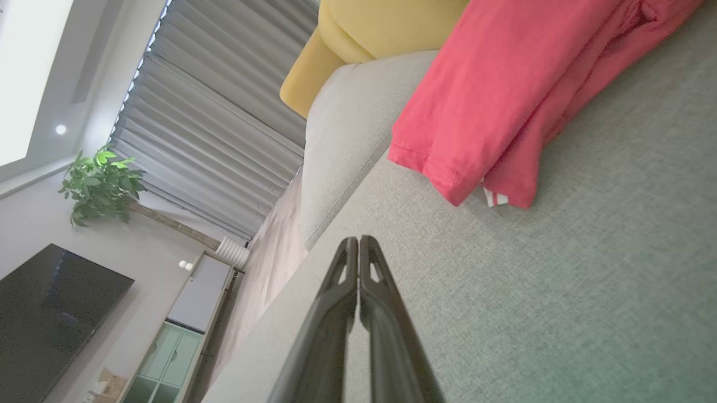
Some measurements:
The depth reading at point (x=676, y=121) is 0.4 feet.
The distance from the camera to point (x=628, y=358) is 0.3 feet.
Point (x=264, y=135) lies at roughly 11.8 feet from the camera.
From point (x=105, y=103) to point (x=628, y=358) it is 14.6 feet.
